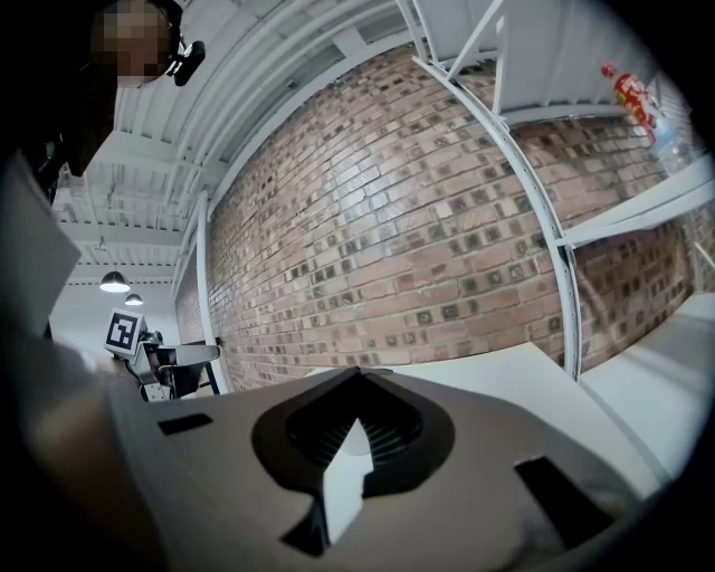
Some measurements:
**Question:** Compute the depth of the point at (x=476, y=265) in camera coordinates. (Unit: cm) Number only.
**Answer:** 42.7

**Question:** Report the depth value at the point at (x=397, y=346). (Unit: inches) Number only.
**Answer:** 21.4

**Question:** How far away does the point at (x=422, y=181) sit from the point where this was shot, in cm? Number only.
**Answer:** 49.1

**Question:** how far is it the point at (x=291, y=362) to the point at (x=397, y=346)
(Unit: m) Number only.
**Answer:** 0.596

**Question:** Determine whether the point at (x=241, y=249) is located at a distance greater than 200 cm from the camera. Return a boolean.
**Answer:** false

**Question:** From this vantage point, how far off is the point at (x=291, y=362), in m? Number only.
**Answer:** 0.815

